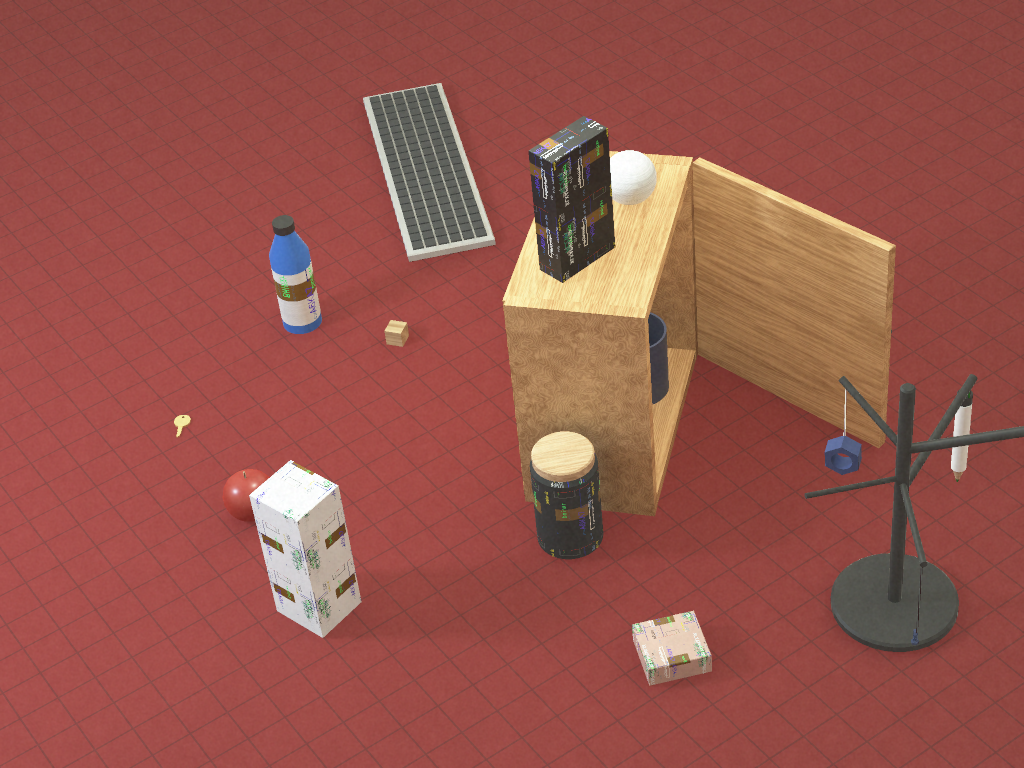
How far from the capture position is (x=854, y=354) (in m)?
2.52

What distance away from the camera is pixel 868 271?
7.938 ft

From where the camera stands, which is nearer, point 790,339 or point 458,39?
point 790,339

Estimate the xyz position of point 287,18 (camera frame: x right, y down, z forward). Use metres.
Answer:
(-0.389, -0.634, 3.502)

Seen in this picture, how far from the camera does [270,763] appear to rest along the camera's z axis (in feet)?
7.53

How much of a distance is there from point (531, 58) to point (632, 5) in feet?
0.74

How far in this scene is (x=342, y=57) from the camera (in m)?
3.39

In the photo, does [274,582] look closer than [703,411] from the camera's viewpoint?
Yes

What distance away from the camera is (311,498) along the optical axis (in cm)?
232.2

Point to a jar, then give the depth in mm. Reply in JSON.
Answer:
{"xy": [566, 495], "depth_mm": 2411}

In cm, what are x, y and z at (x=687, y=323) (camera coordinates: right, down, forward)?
(23.5, -8.1, 270.9)

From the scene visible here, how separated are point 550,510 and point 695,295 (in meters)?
0.42

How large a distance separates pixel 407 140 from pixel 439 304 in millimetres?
394

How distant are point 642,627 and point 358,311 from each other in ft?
2.47

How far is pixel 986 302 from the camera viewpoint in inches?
109.77

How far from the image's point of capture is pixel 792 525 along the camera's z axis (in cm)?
250.5

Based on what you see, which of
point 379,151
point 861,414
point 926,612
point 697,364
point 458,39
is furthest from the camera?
point 458,39

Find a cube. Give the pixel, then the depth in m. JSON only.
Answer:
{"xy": [396, 333], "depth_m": 2.808}

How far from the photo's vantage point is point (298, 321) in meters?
2.85
